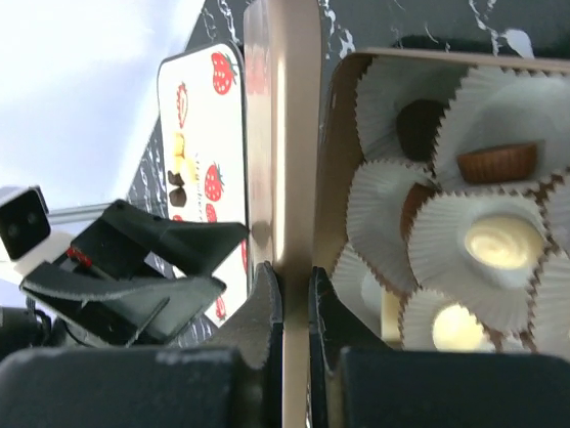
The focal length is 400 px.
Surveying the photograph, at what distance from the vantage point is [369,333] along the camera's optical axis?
83 mm

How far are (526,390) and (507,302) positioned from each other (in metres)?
0.188

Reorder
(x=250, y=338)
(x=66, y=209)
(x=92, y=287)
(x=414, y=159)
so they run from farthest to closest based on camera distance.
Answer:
1. (x=66, y=209)
2. (x=92, y=287)
3. (x=414, y=159)
4. (x=250, y=338)

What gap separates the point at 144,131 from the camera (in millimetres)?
745

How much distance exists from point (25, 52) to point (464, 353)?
2.040 ft

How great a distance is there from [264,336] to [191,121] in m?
0.495

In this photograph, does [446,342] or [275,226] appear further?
[446,342]

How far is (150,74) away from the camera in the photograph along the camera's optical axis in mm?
618

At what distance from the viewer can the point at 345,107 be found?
0.237 meters

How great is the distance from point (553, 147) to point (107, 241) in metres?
0.301

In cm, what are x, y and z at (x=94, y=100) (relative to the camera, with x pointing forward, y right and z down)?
(63.7, -29.6, -17.6)

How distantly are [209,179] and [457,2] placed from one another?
0.369m

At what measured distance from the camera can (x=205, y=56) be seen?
0.462 metres

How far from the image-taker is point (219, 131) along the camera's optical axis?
473mm

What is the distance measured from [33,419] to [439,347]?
0.236 meters

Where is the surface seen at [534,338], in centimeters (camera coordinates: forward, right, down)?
(17.2, 11.2, 5.6)

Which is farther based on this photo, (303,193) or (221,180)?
(221,180)

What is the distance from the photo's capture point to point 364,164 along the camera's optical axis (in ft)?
0.842

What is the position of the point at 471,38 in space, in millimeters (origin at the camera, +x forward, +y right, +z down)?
(210, 100, -94)

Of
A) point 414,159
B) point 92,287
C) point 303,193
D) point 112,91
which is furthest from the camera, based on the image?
point 112,91

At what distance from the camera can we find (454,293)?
206 millimetres

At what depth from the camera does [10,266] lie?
276mm

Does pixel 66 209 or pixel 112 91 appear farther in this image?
pixel 66 209
